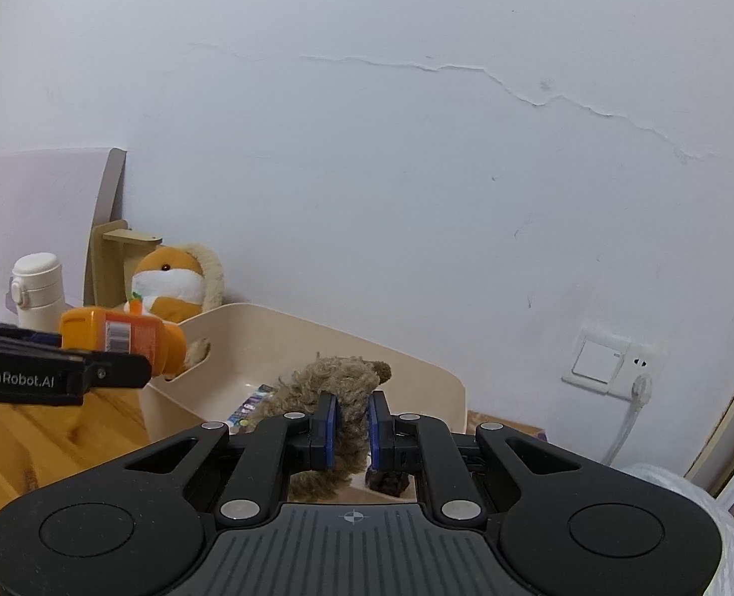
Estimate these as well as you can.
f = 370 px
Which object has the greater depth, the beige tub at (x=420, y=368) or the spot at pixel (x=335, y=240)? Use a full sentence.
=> For the beige tub at (x=420, y=368) versus the spot at pixel (x=335, y=240), the deeper object is the spot at pixel (x=335, y=240).
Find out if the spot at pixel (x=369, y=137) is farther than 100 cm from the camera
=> No
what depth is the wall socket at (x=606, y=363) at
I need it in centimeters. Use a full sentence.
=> The distance between the lens and the wall socket at (x=606, y=363) is 46.4 cm.
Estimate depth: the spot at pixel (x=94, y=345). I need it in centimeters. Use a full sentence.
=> The range from the camera to the spot at pixel (x=94, y=345) is 15.5 cm.
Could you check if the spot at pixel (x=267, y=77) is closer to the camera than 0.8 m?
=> Yes
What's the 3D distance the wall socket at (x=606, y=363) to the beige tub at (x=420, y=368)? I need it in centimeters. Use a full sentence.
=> The estimated distance from the beige tub at (x=420, y=368) to the wall socket at (x=606, y=363) is 30.4 cm.
